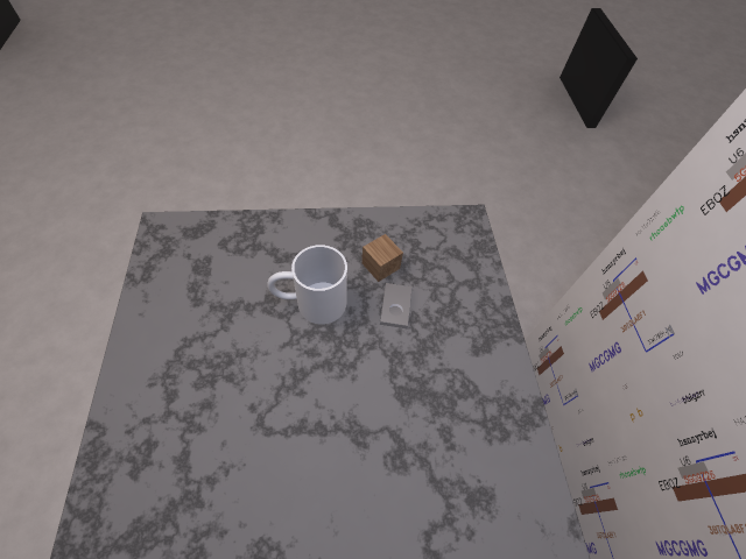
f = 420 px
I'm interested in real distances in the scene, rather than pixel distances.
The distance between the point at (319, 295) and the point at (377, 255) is 5.0 inches.
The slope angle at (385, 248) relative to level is 0°.
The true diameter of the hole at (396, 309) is 0.8 inches.
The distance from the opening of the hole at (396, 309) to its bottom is 0.3 inches.
